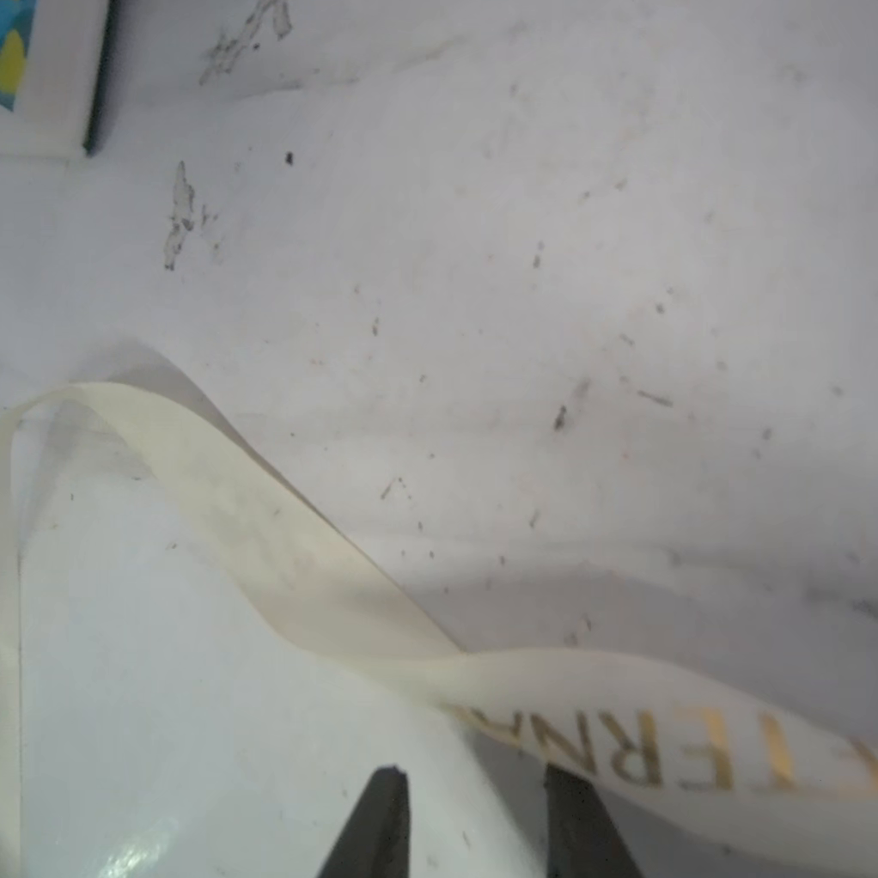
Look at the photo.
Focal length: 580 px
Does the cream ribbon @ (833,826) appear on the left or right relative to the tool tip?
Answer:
right
